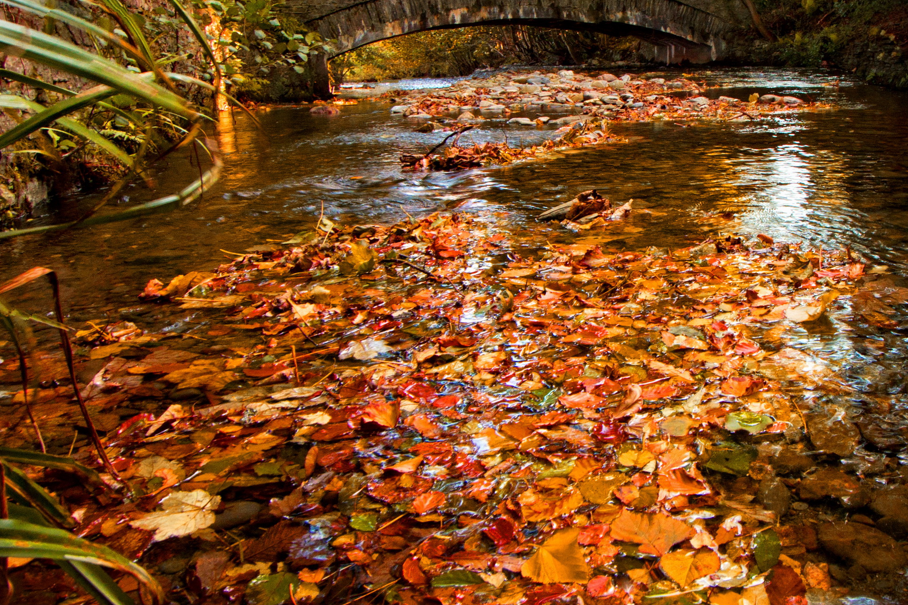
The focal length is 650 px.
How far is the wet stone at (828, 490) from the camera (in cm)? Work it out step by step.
Edges: (798, 484), (869, 495)
Physical size: about 12.2 cm
Size in the image = sqrt((869 - 798)^2 + (495 - 484)^2) = 72 px
Depth = focal length * physical size / size in the image = 650 * 12.2 / 72 = 110.1 cm
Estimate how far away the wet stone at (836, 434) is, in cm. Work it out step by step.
Edges: (808, 434), (860, 434)
Physical size: about 9.8 cm
Size in the image = 860 - 808 = 52 px
Depth = focal length * physical size / size in the image = 650 * 9.8 / 52 = 122.5 cm
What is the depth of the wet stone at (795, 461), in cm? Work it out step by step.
Edges: (770, 463), (814, 460)
Physical size: about 7.9 cm
Size in the image = sqrt((814 - 770)^2 + (463 - 460)^2) = 44 px
Depth = focal length * physical size / size in the image = 650 * 7.9 / 44 = 116.7 cm
